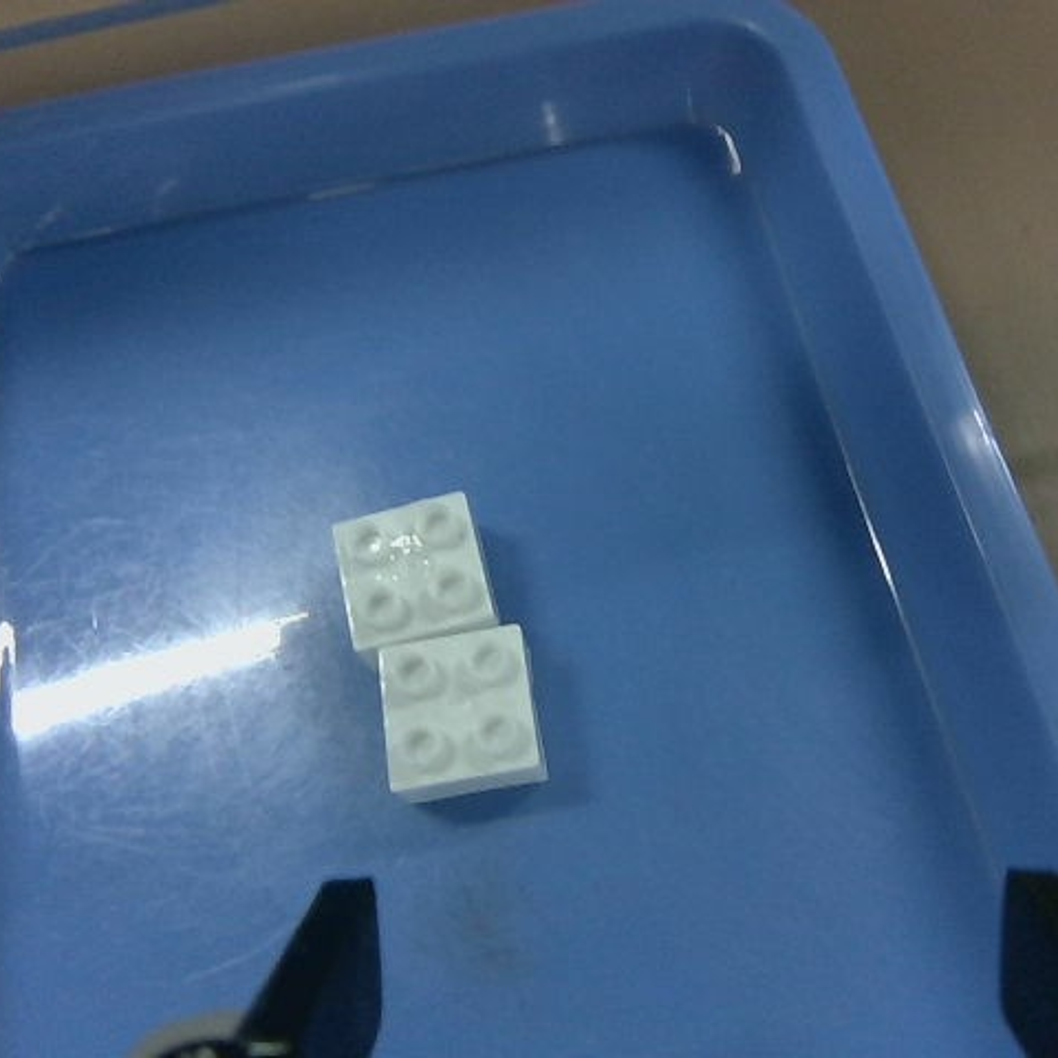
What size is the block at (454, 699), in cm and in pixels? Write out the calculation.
Actual size ≈ 3.4 cm
Endpoints: (444, 638), (471, 792)
Size in pixels = √((471 − 444)² + (792 − 638)²) = 156 px
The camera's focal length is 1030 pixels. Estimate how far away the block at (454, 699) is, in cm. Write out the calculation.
Depth = focal length × actual size ÷ size in pixels = 1030 × 3.4 ÷ 156 = 22.4 cm
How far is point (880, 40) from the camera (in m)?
0.322
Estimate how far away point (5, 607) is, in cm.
25.3
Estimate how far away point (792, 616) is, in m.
0.246
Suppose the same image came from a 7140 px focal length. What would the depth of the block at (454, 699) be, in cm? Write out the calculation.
Depth = focal length × actual size ÷ size in pixels = 7140 × 3.4 ÷ 156 = 155.6 cm
